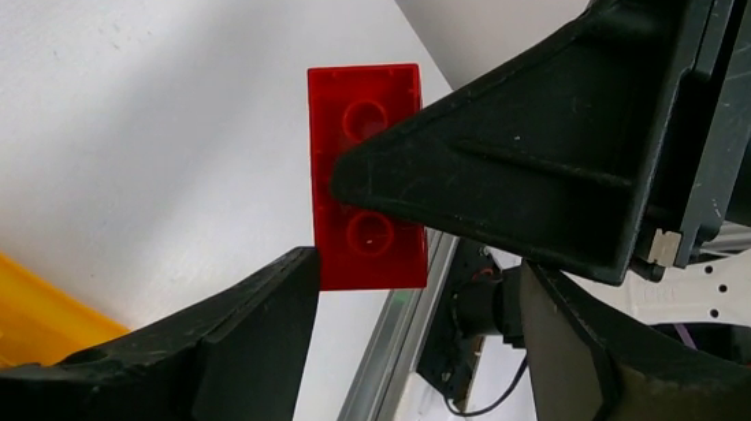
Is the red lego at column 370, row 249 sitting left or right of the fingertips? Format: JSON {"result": "left"}
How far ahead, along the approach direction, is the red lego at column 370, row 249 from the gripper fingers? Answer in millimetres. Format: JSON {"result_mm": 5}
